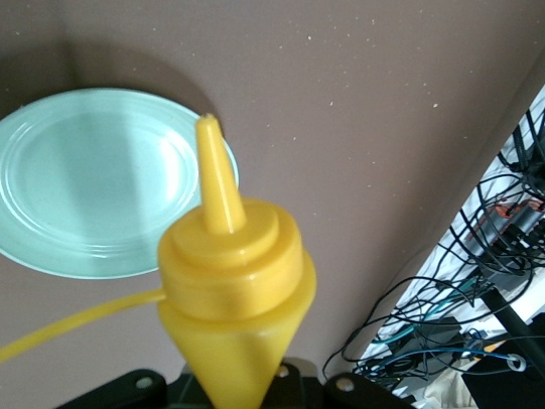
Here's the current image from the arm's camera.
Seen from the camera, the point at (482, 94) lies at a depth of 42 cm.
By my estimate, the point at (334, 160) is 41 cm from the camera.
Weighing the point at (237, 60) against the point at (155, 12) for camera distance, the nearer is the point at (155, 12).
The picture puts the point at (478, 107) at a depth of 43 cm.
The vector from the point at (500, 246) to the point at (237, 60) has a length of 57 cm.
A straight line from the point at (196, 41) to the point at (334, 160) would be 19 cm long.
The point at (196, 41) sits 28 cm from the camera.
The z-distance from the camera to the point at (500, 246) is 65 cm.
